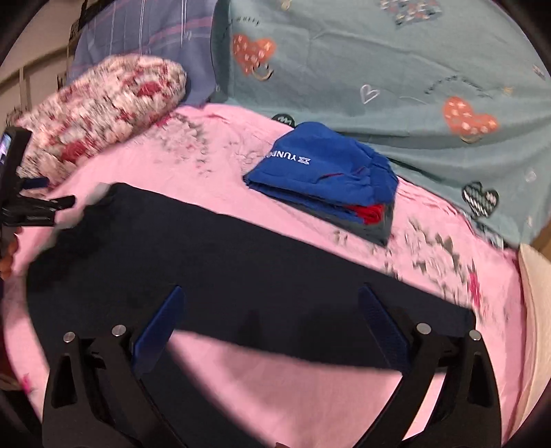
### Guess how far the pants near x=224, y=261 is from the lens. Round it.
25 cm

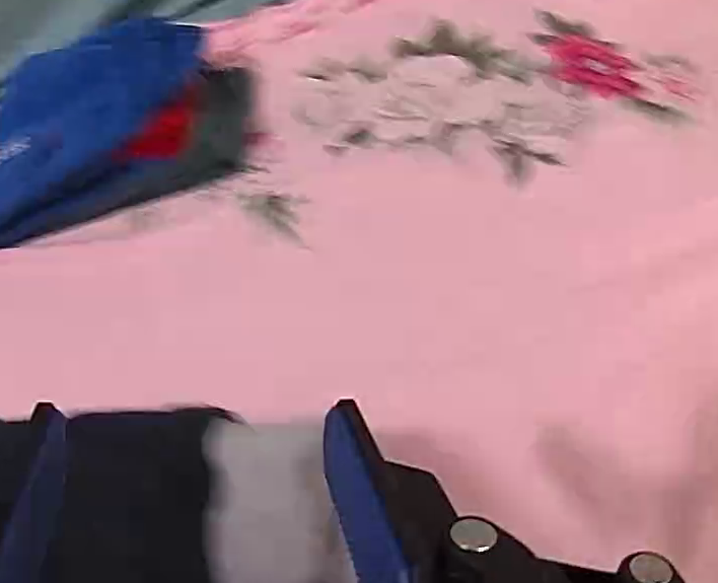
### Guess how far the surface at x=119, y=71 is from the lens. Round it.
42 cm

